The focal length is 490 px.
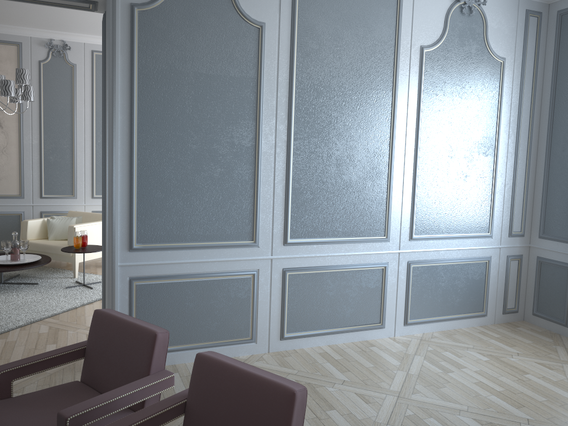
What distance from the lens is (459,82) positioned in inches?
148

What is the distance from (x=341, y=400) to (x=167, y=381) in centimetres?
119

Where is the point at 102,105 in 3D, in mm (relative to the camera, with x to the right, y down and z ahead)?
(-1120, -610, 3040)

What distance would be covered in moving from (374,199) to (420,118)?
70cm

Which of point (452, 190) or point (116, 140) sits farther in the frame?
point (452, 190)

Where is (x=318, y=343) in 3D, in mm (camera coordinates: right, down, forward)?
(247, 990, 3511)

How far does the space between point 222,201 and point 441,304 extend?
198 cm

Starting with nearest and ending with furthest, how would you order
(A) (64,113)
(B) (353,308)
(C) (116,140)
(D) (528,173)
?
(C) (116,140)
(B) (353,308)
(D) (528,173)
(A) (64,113)

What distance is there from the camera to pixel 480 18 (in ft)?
12.4

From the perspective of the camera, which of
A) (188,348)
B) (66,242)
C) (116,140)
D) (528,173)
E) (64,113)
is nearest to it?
(116,140)

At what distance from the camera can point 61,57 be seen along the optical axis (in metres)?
5.96

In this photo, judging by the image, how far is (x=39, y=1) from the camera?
9.34ft

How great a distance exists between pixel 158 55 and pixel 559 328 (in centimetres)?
365

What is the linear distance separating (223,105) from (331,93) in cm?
77

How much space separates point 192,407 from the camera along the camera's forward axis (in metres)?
1.71

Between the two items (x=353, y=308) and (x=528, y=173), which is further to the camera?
(x=528, y=173)

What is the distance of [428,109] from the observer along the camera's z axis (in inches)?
145

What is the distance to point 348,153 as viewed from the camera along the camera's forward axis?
3.45 metres

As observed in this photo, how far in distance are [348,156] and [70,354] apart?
84.5 inches

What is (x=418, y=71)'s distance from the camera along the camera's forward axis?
3.61m

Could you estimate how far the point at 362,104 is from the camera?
3.46m

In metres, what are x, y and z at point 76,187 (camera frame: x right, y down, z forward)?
(-2.60, -0.21, 6.17)

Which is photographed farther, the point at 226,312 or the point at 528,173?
the point at 528,173
